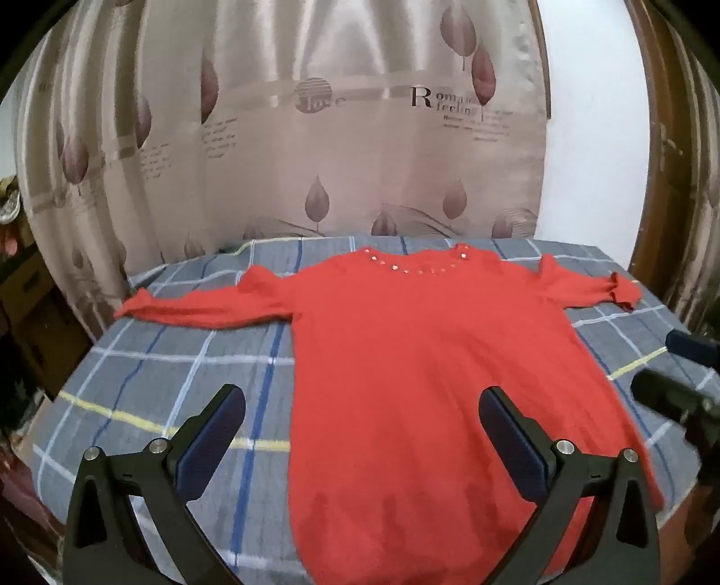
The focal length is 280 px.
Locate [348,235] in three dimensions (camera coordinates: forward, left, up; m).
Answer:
(0.589, 0.026, 0.149)

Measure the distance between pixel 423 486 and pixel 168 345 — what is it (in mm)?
368

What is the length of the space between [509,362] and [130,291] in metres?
0.81

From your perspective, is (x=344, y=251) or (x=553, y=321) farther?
(x=344, y=251)

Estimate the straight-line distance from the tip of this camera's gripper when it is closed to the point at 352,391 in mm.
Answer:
139

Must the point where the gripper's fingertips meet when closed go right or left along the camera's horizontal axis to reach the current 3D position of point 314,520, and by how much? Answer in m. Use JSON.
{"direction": "left", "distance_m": 0.033}

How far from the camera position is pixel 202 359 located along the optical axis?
30.5 cm

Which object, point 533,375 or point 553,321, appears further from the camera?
point 553,321

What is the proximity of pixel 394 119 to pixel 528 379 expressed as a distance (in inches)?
18.74

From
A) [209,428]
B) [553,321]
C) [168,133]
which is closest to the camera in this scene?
[209,428]

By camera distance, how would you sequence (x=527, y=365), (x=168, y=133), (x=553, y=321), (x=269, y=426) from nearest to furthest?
(x=269, y=426), (x=527, y=365), (x=553, y=321), (x=168, y=133)

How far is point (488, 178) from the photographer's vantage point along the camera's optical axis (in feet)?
1.63

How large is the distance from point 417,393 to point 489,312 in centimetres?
17.8

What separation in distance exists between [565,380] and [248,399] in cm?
34.7

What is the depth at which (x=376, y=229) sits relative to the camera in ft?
1.90

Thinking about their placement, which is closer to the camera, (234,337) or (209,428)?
(209,428)

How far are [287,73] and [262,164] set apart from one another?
0.20 m

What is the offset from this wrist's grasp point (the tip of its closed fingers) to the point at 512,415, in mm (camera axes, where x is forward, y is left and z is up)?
(-48, -54, -5)

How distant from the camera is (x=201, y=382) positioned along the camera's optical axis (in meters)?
0.27

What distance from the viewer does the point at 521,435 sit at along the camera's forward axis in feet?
0.23

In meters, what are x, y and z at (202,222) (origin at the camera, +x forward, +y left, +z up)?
(0.531, 0.356, 0.185)

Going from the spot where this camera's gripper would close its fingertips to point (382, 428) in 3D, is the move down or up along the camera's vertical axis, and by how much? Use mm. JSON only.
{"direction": "down", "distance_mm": 73}

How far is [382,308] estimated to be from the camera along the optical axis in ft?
1.23

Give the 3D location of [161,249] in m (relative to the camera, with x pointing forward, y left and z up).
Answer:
(0.548, 0.494, 0.137)

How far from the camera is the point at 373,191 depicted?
1.737 ft

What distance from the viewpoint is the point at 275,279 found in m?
0.41

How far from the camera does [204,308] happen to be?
36.5 centimetres
